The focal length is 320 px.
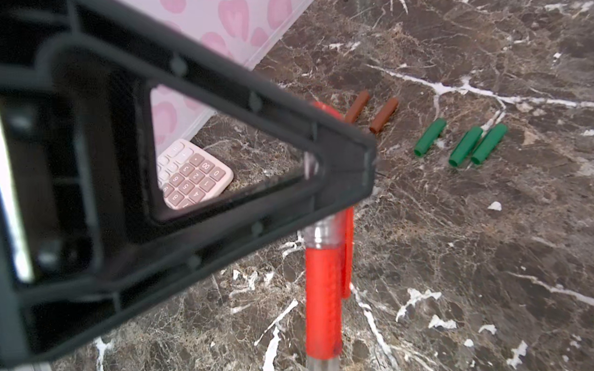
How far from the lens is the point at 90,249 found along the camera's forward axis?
0.064m

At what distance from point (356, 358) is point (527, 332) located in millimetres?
135

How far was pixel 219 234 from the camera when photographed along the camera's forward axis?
0.235 ft

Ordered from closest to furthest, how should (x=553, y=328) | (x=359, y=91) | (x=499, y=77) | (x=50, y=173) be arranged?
(x=50, y=173)
(x=553, y=328)
(x=499, y=77)
(x=359, y=91)

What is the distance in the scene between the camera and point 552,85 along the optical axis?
30.9cm

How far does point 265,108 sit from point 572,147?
1.068ft

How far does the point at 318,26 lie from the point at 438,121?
24.7 cm

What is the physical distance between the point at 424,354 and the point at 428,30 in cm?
35.3

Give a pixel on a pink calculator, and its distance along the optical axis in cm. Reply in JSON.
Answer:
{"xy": [193, 176], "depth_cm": 40.3}

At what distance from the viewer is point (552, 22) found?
344 millimetres

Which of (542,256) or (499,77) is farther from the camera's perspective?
(499,77)

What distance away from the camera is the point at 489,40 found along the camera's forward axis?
1.188 ft

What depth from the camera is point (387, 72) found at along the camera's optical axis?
395mm

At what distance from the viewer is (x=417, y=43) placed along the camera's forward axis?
0.399 meters

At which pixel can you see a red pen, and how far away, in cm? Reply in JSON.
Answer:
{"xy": [323, 303], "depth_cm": 8.7}

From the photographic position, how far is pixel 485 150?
0.292 metres

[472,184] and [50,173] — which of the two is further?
[472,184]

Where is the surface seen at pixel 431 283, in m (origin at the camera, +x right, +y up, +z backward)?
(0.118, -0.081, -0.261)

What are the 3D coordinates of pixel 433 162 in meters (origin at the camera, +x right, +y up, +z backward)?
(0.139, 0.021, -0.316)
